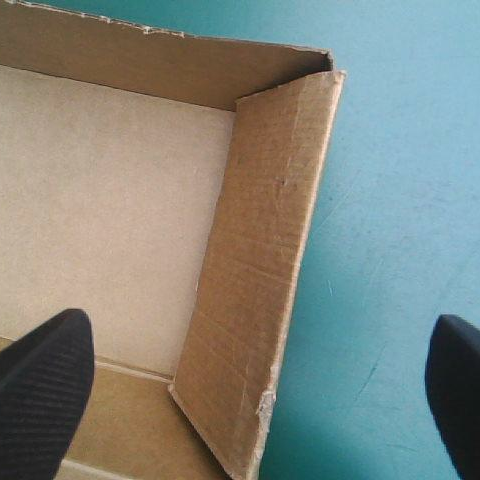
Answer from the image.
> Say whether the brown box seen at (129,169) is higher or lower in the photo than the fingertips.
The brown box seen at (129,169) is higher in the photo.
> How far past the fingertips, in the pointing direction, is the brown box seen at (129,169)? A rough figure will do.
Estimated 20 cm.
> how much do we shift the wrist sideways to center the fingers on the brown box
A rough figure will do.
8 cm to the left, more or less.
